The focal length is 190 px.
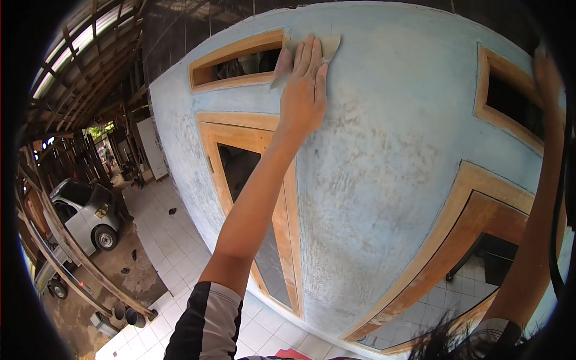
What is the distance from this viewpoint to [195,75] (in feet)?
1.71

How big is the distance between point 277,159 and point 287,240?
0.43 meters

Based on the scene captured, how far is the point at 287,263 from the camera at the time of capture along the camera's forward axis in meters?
0.76

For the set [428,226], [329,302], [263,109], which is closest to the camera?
[428,226]

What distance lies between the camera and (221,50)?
1.256ft

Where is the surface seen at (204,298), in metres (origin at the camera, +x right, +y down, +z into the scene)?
(-0.145, 0.176, 0.218)

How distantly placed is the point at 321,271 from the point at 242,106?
23.71 inches

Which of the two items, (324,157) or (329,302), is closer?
(324,157)

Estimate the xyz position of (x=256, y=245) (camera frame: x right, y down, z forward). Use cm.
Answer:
(-7.7, 11.3, 32.3)

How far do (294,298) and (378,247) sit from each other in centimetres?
86.0

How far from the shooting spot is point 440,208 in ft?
0.88

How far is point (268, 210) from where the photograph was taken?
312 millimetres

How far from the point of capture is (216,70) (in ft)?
1.98

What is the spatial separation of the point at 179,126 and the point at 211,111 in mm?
385

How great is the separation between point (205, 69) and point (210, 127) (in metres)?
0.24

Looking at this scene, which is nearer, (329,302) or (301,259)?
(301,259)

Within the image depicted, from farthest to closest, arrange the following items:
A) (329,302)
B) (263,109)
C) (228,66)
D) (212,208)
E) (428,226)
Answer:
(212,208)
(329,302)
(228,66)
(263,109)
(428,226)

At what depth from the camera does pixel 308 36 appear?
0.818 feet

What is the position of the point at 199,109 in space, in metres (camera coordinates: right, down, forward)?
(-0.368, -0.279, 0.579)

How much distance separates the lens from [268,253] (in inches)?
33.17

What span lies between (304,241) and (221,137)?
44.5cm

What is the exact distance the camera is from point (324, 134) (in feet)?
1.14

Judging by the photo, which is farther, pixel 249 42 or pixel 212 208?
pixel 212 208
